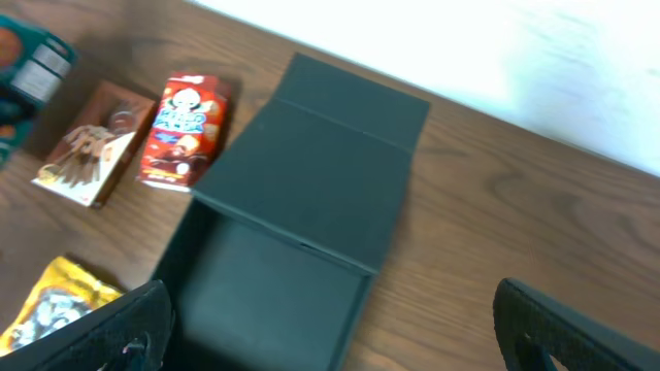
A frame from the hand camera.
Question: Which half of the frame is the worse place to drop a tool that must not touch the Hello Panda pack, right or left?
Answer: left

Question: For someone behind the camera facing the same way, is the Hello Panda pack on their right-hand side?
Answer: no

